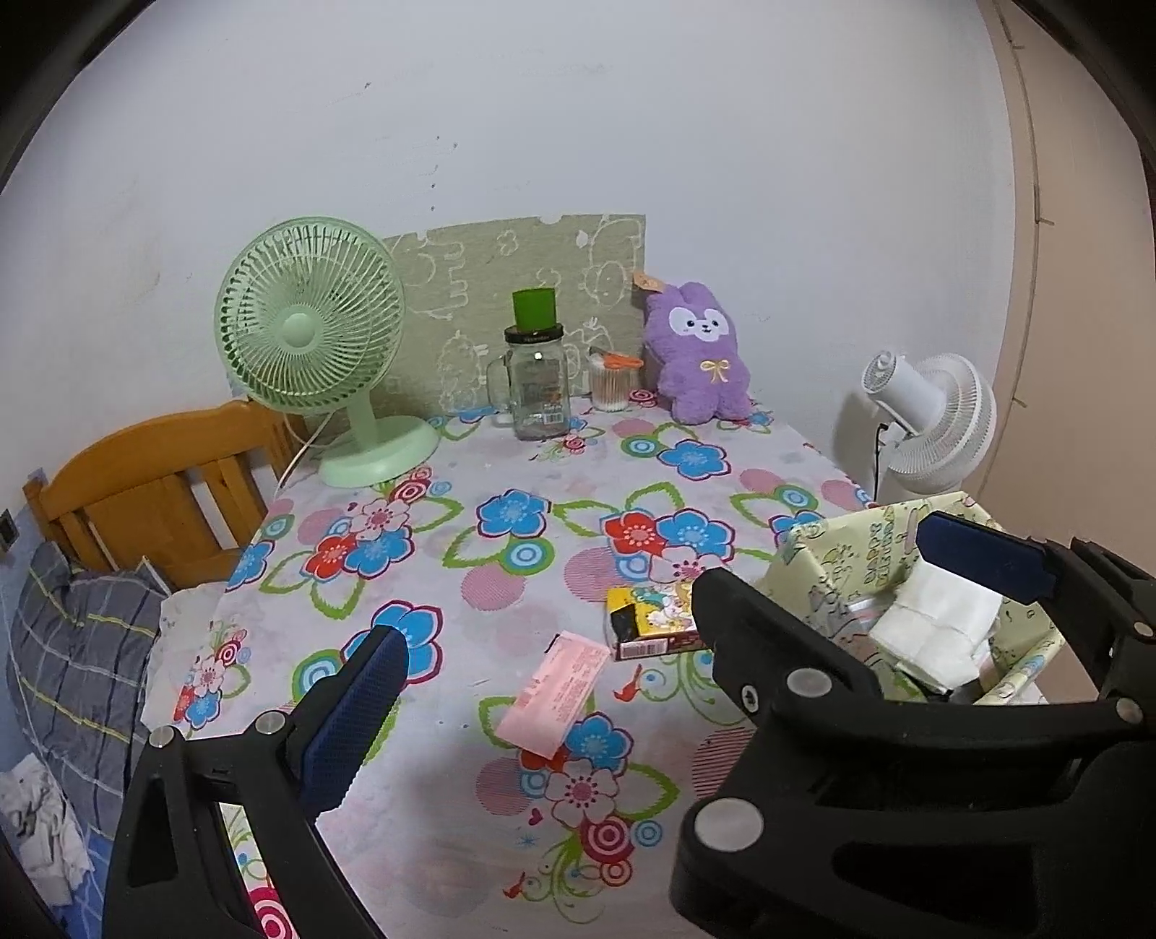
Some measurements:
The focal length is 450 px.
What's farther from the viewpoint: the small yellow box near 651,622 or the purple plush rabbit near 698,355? The farther one is the purple plush rabbit.
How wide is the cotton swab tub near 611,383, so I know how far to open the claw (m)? About 0.071 meters across.
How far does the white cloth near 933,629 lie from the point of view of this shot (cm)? Roughly 20.1 centimeters from the viewpoint.
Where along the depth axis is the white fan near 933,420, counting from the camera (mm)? 609 millimeters, roughly.
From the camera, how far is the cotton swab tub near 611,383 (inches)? About 23.7 inches.
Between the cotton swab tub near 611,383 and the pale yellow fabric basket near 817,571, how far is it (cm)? I'd say 44.9 centimeters.
